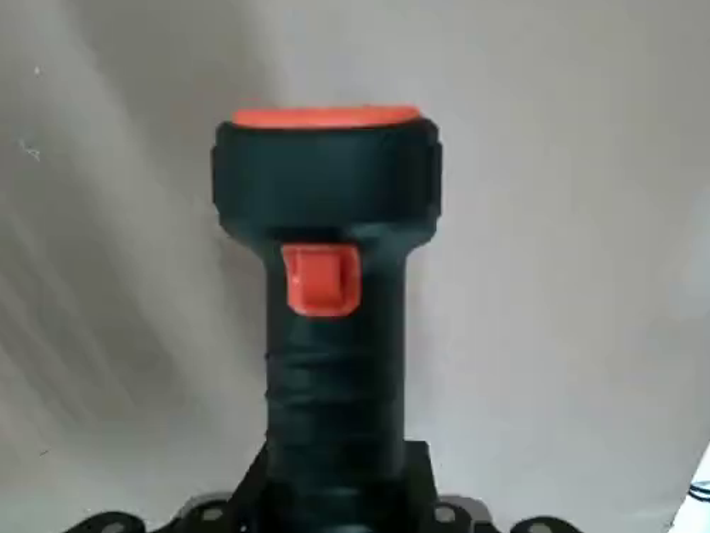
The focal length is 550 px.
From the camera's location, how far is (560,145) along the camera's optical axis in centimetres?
33.2

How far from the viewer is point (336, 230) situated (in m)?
0.109

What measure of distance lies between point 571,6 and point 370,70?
0.358 feet

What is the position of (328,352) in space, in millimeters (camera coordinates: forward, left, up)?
(117, 6, -18)

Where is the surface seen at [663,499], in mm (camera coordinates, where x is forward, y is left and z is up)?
(646, -380, -287)

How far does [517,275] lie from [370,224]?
0.996 ft

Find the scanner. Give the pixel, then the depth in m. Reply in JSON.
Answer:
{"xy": [335, 353], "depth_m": 0.117}

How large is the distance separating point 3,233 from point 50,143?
6.6 centimetres

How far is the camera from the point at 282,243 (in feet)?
0.369

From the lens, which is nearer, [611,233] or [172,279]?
[172,279]

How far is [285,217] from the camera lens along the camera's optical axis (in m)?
0.109

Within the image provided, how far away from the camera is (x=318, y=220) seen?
0.108 meters

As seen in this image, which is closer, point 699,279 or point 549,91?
point 549,91

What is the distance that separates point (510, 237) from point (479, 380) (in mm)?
141

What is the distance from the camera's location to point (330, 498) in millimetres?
120

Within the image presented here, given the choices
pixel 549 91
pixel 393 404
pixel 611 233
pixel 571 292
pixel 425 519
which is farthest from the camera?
pixel 571 292

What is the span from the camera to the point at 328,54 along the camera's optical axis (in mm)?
282

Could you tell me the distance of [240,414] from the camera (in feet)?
1.429
